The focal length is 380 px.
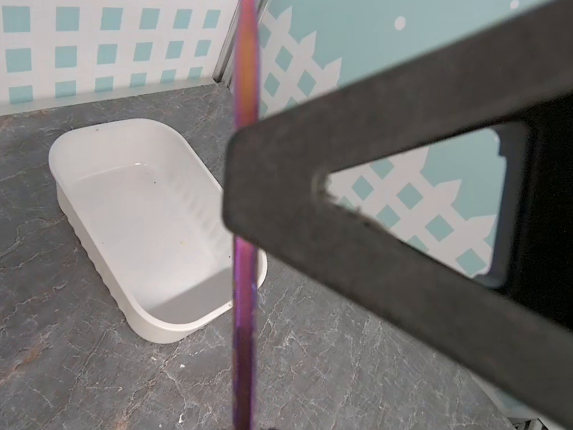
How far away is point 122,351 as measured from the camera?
0.355m

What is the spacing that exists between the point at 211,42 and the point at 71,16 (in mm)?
255

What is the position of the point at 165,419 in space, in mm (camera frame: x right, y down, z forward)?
(-114, 179, 340)

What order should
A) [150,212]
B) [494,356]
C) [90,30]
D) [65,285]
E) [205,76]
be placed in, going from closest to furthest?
1. [494,356]
2. [65,285]
3. [150,212]
4. [90,30]
5. [205,76]

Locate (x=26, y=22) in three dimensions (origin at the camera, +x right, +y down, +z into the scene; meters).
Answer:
(-0.312, -0.215, 0.438)

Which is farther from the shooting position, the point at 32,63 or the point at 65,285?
the point at 32,63

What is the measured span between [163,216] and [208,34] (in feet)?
1.142

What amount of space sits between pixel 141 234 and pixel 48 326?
0.455ft

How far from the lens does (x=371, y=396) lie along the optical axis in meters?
0.468

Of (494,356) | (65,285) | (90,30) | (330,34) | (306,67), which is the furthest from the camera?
(306,67)

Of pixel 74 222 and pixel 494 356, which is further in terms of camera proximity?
pixel 74 222

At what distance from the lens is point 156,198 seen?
0.481 metres

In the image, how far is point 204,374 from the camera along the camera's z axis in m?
0.384

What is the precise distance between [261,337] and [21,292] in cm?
25.5

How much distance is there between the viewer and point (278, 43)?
2.212 feet

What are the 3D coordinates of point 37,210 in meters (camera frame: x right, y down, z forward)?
(-0.274, -0.005, 0.395)

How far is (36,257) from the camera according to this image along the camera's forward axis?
366 mm

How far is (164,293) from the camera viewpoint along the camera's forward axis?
1.346 feet

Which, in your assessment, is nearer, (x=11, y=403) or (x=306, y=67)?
(x=11, y=403)

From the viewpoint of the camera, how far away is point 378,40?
1.868 ft

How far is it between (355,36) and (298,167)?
587 mm

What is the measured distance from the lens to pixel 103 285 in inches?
15.11

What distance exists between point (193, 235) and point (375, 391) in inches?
11.28
